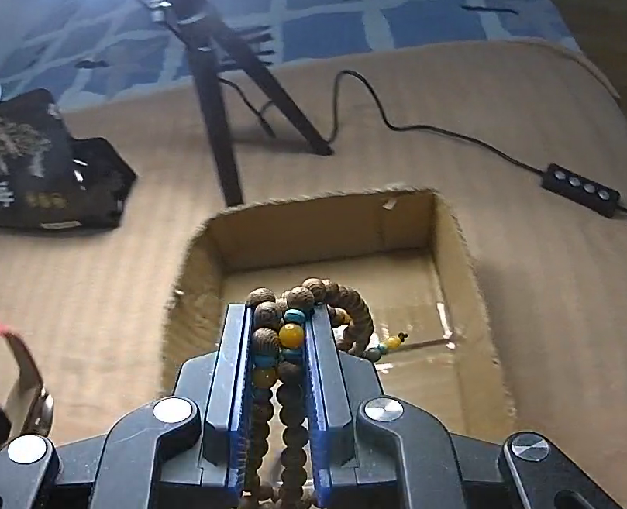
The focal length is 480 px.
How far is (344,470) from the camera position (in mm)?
75

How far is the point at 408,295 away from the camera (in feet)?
1.053

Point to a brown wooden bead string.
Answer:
[287,425]

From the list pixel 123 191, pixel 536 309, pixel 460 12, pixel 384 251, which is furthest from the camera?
pixel 460 12

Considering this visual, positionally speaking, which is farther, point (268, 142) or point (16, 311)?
point (268, 142)

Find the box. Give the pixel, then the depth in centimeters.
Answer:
(202,255), 31.6 centimeters

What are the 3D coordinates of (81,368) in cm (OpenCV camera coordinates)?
(-17.6, 9.3, 33.1)

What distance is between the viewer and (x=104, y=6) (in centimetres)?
79.3

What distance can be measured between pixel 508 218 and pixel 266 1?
0.537 meters

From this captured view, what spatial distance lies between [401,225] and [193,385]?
0.251 meters

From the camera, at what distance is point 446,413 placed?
27.2 cm

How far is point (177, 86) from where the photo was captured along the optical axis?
1.756 ft

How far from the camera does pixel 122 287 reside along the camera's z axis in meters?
0.371

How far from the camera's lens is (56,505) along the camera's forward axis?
0.064m

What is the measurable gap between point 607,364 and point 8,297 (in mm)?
492

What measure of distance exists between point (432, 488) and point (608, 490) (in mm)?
254

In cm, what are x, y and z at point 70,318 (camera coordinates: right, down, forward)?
(-20.0, 5.8, 36.0)

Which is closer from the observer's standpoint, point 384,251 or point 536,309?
point 536,309

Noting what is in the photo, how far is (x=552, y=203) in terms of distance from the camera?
35.0cm
